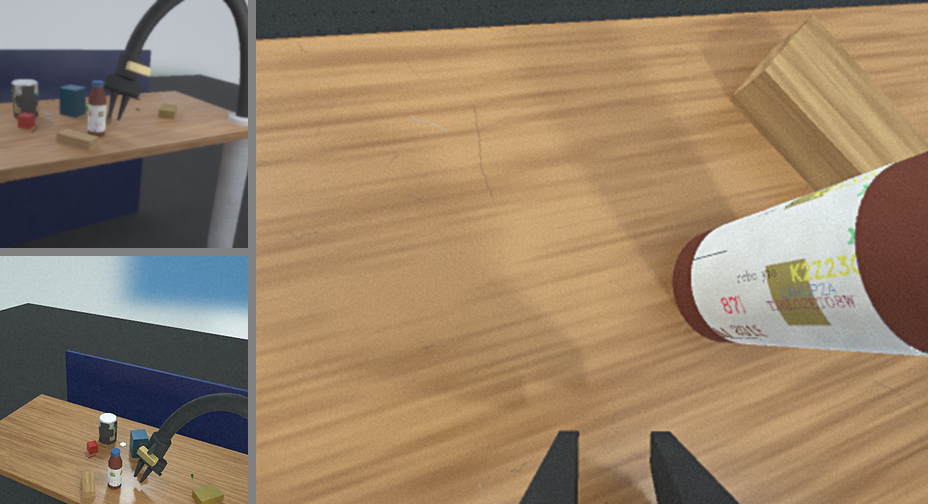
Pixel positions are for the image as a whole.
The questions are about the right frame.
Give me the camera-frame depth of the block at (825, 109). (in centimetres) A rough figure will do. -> 19 centimetres.
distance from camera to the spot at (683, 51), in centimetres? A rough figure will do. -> 20 centimetres.
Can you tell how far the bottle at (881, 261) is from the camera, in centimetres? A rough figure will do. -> 9 centimetres.
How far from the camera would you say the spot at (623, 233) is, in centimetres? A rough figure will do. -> 18 centimetres.
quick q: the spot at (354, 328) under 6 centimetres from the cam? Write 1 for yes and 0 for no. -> 0
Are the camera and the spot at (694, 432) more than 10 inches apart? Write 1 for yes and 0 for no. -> 0
